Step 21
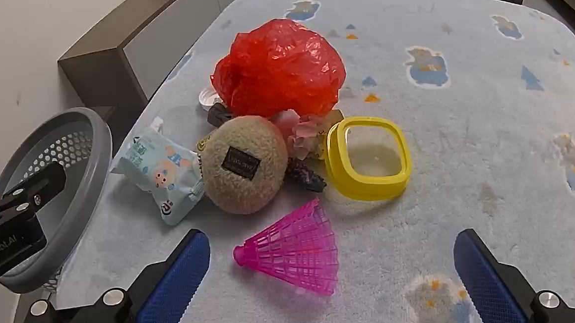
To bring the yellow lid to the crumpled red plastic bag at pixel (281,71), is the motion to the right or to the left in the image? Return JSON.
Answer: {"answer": "left"}
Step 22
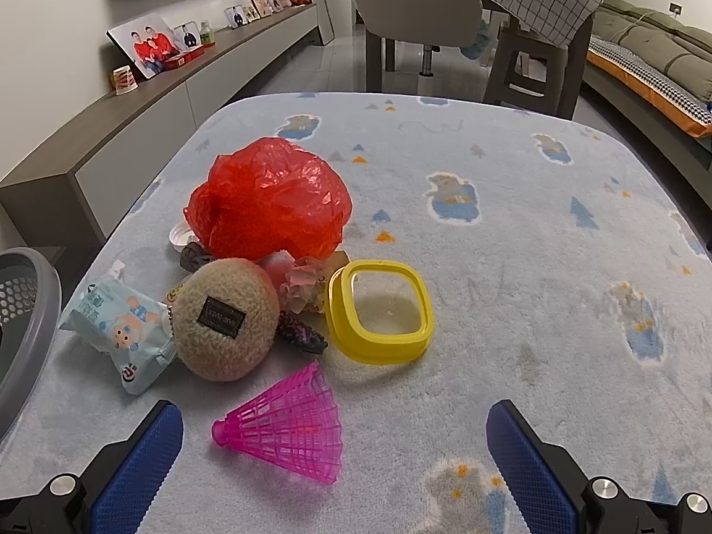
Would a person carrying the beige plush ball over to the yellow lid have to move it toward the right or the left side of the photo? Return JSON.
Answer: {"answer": "right"}
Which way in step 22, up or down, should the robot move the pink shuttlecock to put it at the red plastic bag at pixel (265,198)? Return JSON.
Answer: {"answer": "up"}
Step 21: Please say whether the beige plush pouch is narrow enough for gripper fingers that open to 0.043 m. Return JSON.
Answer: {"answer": false}
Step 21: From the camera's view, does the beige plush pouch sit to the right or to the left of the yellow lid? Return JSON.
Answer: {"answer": "left"}
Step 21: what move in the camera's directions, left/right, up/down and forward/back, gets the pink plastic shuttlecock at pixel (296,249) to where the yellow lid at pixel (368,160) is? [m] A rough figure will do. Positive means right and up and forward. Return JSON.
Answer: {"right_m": 0.06, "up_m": 0.06, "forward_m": 0.06}
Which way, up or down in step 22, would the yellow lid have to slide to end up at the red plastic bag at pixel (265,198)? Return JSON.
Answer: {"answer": "up"}
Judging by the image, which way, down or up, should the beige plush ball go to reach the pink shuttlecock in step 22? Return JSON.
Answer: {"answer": "down"}
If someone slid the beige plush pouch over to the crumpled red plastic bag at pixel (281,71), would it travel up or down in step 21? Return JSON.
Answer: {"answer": "up"}
